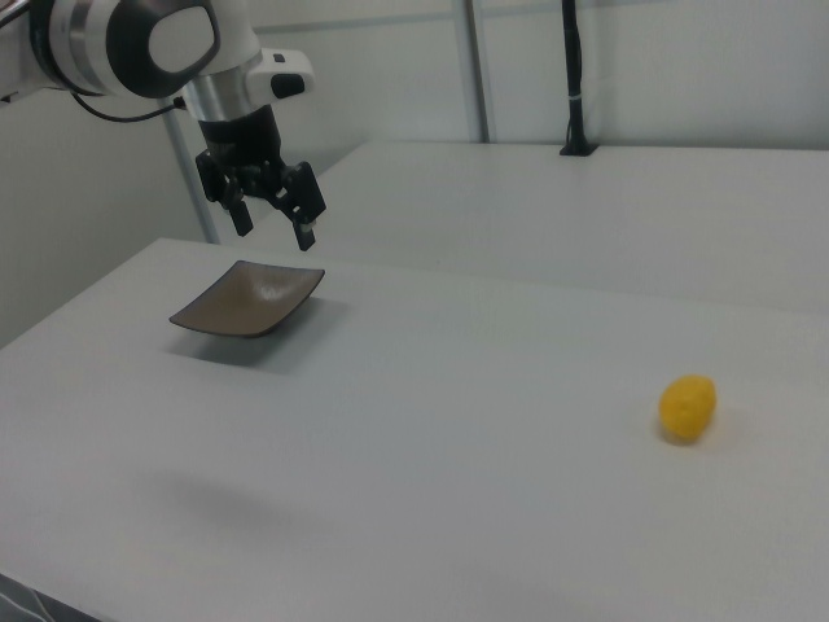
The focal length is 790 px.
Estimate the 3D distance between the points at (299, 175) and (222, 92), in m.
0.114
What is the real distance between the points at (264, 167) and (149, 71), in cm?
18.8
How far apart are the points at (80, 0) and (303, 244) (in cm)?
32.6
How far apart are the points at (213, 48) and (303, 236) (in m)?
0.237
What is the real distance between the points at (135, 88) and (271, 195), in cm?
20.5
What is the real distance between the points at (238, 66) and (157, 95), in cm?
9.7
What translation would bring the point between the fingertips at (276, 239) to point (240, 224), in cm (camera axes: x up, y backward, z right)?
1.7, -0.6, -4.3
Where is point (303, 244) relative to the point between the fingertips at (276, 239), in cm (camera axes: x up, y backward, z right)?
-0.9, 3.4, 3.6
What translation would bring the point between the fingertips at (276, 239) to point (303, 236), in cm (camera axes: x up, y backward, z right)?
-0.1, 3.9, 3.7
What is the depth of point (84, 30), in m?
0.642
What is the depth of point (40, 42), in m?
0.673
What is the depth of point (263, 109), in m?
0.803
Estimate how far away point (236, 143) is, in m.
0.789
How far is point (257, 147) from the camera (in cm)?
79.9
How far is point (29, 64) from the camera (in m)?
0.686
